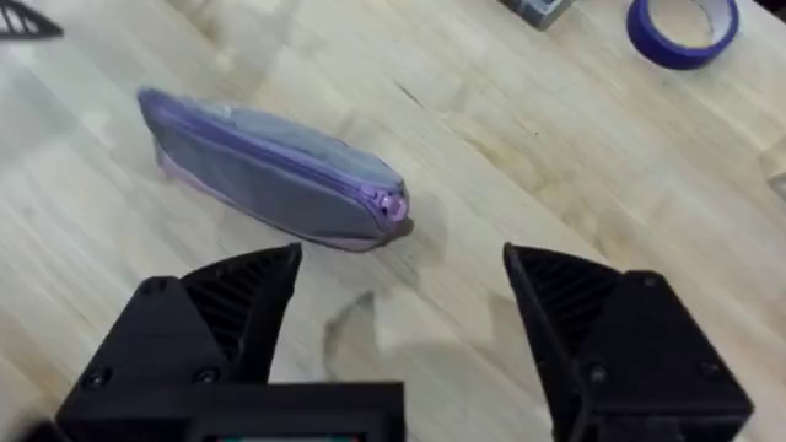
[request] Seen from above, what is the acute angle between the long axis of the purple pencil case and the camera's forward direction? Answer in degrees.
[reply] 66
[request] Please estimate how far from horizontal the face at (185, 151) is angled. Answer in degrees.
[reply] 72
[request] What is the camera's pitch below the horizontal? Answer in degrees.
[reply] 79
